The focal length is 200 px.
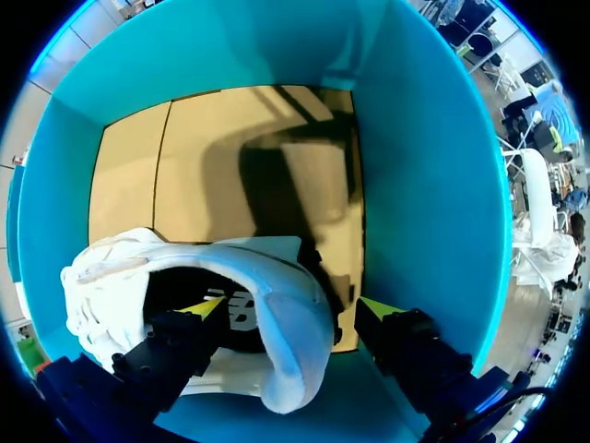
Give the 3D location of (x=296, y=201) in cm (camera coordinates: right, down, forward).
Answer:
(0.3, -2.1, 17.1)

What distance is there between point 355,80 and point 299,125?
0.275 ft

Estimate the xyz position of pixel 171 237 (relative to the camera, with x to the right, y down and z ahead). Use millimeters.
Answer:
(-121, 12, 166)

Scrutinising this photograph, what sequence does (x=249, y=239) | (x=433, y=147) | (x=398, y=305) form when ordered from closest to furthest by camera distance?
(x=433, y=147), (x=398, y=305), (x=249, y=239)

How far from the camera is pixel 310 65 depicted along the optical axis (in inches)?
5.63

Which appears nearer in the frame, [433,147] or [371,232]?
[433,147]

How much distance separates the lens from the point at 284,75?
15.9cm

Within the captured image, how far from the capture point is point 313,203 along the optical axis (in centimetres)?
17.2

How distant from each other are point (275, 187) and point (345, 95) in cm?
13.5

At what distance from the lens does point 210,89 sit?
170 millimetres

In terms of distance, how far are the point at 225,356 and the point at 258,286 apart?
0.08 metres

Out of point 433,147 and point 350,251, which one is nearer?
point 433,147

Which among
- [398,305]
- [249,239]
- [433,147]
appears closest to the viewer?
[433,147]

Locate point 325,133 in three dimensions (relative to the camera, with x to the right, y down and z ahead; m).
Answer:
(0.032, -0.091, 0.175)

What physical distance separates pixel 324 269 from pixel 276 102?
0.17 m

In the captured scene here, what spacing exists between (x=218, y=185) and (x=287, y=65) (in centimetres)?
13.9

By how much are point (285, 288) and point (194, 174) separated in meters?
0.15

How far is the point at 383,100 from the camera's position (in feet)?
0.38

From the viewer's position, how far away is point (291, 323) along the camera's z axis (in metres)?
0.06

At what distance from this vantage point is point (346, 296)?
170 mm

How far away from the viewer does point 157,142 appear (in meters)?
0.17

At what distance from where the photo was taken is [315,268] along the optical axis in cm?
17.0

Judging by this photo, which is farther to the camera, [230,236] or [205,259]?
[230,236]
